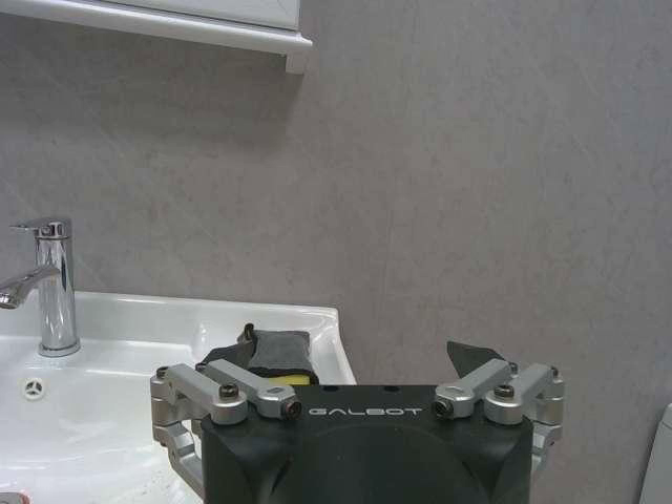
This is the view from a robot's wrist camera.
Please determine how far apart the surface at x=358, y=353 and the surface at x=88, y=389 are. No need to be exact. -> about 0.41 m
What distance separates the surface at x=238, y=30 from the surface at x=637, y=342? No need to be exact. -> about 0.88 m
i need the depth for the surface at x=358, y=353
No need to be exact. -> about 0.71 m
The surface at x=167, y=91 and the surface at x=298, y=63: distance? No need to be exact. -> about 0.20 m
Which sits in front relative to the camera, the surface at x=637, y=342 or the surface at x=298, y=63? -> the surface at x=298, y=63
